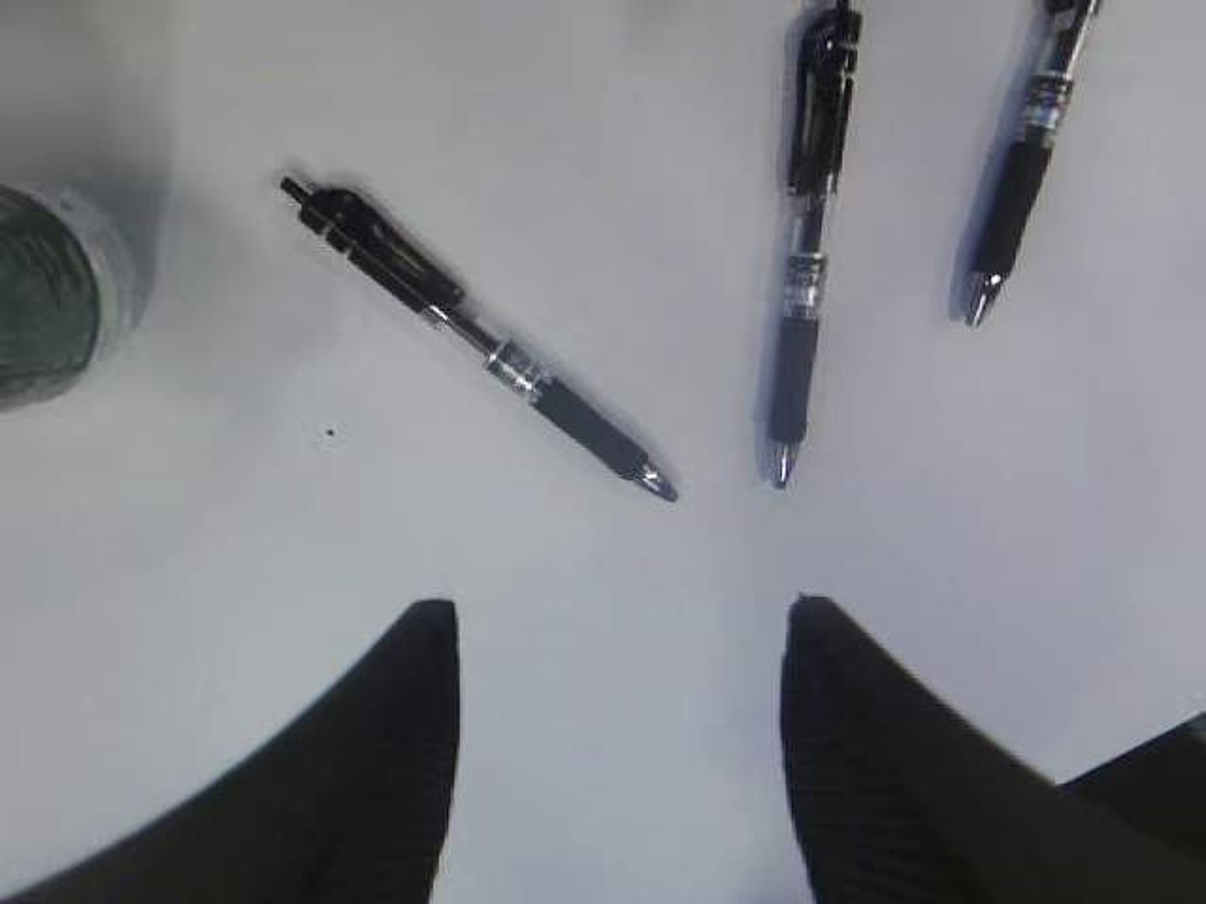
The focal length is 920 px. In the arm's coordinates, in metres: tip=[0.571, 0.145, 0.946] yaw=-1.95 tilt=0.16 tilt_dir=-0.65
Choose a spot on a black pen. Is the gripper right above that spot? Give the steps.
Black pen: at (831, 38)
Spot straight below the gripper: (590, 412)
Gap right in the picture: about 0.066 m
Gap up in the picture: about 0.107 m
Picture right, in the arm's axes = (cos(yaw), sin(yaw)) = (cos(-1.95), sin(-1.95)) = (-0.370, -0.929)
Picture up, in the arm's axes = (-sin(yaw), cos(yaw)) = (0.929, -0.370)
Move = gap right * picture right + gap up * picture up = 0.066 * (-0.370, -0.929) + 0.107 * (0.929, -0.370) = (0.075, -0.101) m
Target = tip + move = (0.571, 0.145) + (0.075, -0.101) = (0.646, 0.044) m
Length of the move = sqrt(0.075^2 + (-0.101)^2) = 0.126 m
Lined up (within 0.02 m)? 0.126 >= 0.02, so no
